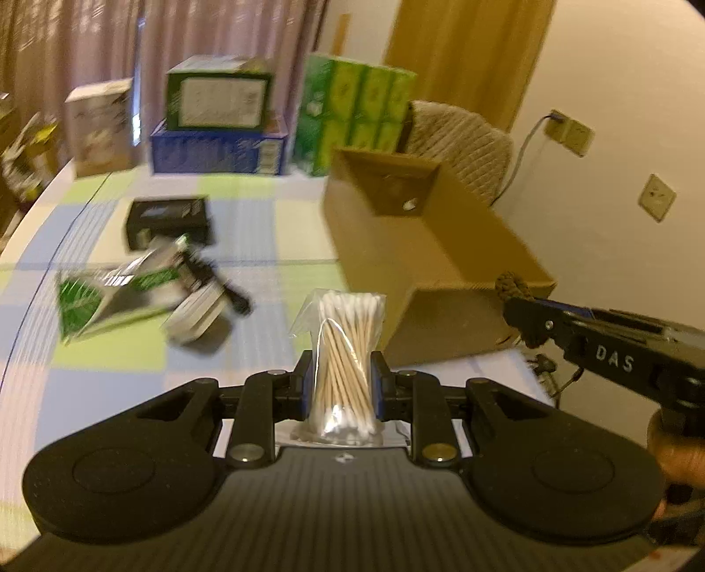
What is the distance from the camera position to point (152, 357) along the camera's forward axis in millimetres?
304

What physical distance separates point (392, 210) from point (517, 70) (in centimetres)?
70.4

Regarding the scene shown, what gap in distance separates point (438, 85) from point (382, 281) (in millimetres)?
725

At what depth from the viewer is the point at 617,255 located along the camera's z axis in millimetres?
625

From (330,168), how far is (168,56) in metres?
1.298

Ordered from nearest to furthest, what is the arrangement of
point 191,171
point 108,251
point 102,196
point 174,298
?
point 174,298 < point 108,251 < point 102,196 < point 191,171

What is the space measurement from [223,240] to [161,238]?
9.8 cm

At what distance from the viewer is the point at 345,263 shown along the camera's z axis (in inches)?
17.95

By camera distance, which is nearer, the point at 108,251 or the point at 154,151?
the point at 108,251

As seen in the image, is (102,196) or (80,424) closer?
(80,424)

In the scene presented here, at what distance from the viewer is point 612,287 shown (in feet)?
2.112

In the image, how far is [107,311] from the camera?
0.302 meters

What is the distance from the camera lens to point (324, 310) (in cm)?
15.7

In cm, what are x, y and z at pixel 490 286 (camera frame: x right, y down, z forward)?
(14.8, 0.8, 30.9)

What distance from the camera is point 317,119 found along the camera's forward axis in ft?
1.983

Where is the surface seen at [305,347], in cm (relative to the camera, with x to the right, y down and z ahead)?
(-4.4, 7.8, 36.8)

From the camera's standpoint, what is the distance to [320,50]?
1.211 m

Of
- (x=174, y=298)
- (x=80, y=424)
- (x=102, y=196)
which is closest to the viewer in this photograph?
(x=80, y=424)

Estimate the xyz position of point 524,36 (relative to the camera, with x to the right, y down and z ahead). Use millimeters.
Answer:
(551, -744, 687)

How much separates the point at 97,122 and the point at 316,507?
0.712 metres

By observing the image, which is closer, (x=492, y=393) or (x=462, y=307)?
(x=492, y=393)

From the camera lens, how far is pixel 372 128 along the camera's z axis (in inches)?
27.21

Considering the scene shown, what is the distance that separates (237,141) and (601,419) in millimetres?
1121
